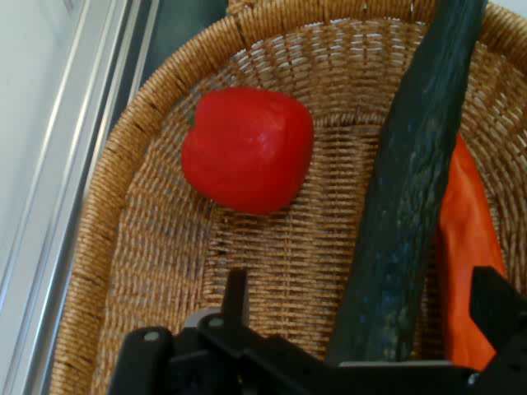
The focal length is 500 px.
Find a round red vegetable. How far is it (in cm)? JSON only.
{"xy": [246, 147], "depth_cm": 25.7}
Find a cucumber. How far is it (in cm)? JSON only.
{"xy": [412, 188], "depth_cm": 22.4}
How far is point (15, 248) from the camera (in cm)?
40.9
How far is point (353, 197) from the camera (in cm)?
30.6
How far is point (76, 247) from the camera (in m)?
0.268
